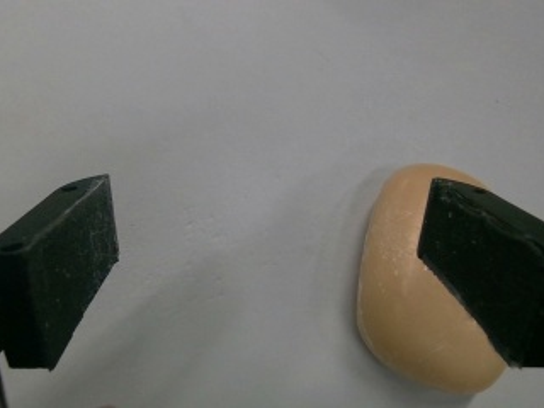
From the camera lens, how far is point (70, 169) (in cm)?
15.6

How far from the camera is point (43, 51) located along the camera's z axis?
18.5 centimetres

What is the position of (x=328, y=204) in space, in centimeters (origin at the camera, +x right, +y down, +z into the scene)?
(2.6, 0.0, 17.2)

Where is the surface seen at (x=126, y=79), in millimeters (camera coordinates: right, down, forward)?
(-76, -65, 187)

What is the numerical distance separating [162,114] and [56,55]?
2.69 inches

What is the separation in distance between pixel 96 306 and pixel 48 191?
0.183 feet

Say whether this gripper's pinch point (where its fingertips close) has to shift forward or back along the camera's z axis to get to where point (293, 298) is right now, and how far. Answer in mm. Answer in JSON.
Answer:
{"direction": "forward", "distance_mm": 40}

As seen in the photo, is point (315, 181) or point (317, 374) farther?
point (315, 181)

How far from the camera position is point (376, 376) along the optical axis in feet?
0.460

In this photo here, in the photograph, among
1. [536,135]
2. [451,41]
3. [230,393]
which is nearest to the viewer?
[230,393]

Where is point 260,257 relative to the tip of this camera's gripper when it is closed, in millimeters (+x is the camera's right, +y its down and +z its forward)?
(-2, 27, 46)

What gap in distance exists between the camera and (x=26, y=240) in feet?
0.210

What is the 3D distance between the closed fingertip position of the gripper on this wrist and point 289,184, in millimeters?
67

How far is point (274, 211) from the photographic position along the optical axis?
0.542 feet

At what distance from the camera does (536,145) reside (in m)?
0.220

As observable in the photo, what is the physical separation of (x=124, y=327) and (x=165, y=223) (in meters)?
0.044

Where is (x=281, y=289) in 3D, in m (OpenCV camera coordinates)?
(0.003, 0.034, 0.148)

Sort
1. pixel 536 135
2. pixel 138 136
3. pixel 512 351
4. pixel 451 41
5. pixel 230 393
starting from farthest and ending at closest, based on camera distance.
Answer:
1. pixel 451 41
2. pixel 536 135
3. pixel 138 136
4. pixel 230 393
5. pixel 512 351

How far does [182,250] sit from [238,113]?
0.262ft

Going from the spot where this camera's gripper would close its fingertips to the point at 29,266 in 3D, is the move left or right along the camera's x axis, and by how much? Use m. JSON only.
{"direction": "left", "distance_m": 0.040}

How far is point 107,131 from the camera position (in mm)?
169

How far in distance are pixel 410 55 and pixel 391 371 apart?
0.188m

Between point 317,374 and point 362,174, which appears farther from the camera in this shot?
point 362,174

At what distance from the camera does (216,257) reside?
150mm

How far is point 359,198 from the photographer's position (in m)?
0.178

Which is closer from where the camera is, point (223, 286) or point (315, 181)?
point (223, 286)

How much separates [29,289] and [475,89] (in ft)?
0.831
